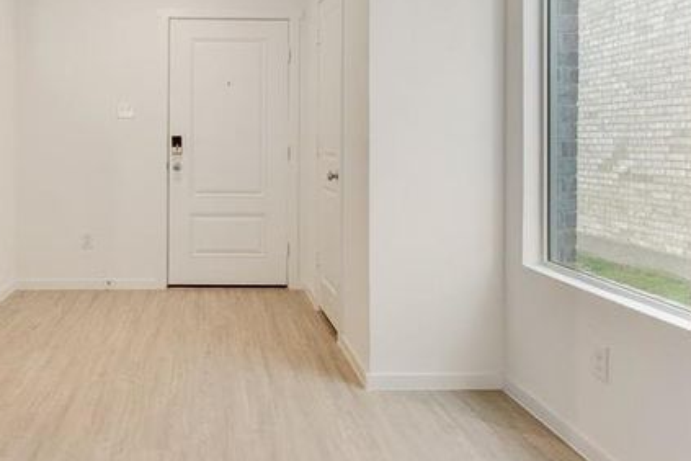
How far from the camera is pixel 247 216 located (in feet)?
15.7

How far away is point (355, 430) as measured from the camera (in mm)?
2634

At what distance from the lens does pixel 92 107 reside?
14.5 feet

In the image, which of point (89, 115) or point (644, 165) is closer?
point (644, 165)

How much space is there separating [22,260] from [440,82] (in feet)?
10.6

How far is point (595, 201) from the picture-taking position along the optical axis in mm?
2575

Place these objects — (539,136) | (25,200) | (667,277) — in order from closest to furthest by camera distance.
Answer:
(667,277), (539,136), (25,200)

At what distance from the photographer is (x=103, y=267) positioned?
4590mm

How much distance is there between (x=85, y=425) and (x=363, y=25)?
80.6 inches

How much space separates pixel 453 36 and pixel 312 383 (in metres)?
1.65

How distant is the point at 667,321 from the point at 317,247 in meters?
2.54

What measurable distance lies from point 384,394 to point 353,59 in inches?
60.3

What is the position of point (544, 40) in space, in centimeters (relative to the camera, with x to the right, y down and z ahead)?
(79, -79, 281)

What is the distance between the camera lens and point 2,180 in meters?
4.05

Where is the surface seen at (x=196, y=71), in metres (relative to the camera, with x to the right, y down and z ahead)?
(-1.07, -1.14, 4.53)

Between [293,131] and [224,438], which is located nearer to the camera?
[224,438]

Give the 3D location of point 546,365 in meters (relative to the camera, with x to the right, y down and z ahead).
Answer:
(0.73, 0.49, 2.80)

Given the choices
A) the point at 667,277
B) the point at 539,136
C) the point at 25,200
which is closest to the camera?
the point at 667,277

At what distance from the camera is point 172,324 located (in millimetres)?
3846

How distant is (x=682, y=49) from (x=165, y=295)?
345 cm

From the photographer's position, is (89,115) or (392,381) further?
(89,115)

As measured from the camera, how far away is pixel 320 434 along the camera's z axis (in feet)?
8.45

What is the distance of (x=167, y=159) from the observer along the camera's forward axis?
15.0ft
